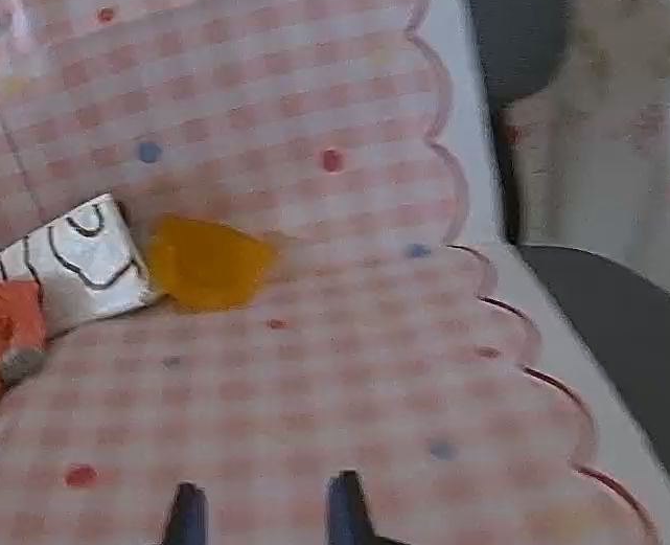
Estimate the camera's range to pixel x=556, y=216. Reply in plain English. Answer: Depth: 31.8 in.
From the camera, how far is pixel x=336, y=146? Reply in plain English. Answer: Approximately 16.4 in.
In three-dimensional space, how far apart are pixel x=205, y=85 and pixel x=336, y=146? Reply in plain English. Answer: Somewhere around 3.7 in.
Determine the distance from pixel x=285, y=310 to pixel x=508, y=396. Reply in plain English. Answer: ~5.9 in
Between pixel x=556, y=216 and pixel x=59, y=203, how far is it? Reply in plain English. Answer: ~24.5 in
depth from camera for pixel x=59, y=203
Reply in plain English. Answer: 15.8 in or so.
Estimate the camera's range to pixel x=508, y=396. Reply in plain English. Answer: 11.7 in, roughly.
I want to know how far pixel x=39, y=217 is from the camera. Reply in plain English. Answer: Roughly 15.9 in.
